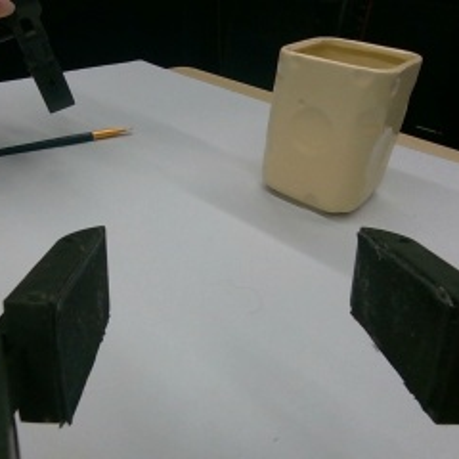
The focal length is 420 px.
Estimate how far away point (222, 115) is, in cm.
48.6
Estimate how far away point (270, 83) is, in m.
1.655
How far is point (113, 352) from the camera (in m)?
0.204
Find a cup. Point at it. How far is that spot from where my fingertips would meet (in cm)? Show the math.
Where the fingertips would meet: at (229, 253), depth ≈ 11.2 cm
Cup: at (345, 79), depth ≈ 25.8 cm
Forward = object depth − fingertip depth = 25.8 − 11.2 = 14.6 cm
Right of the fingertips ≈ 8.4 cm
Down from the fingertips ≈ -9.9 cm
Distance = √(forward² + right² + down²) = √(14.6² + 8.4² + (-9.9)²) = 19.5 cm
